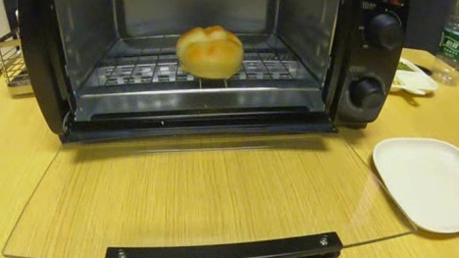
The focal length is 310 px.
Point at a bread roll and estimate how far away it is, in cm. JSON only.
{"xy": [210, 47], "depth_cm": 26.2}
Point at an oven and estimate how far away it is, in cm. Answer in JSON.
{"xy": [315, 15], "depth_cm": 26.8}
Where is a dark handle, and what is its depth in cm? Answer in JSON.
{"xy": [288, 253], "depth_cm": 16.0}
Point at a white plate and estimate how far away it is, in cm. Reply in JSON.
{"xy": [441, 189], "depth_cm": 24.1}
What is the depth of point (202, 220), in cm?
21.9
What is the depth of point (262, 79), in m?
0.31
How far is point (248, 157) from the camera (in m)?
0.28
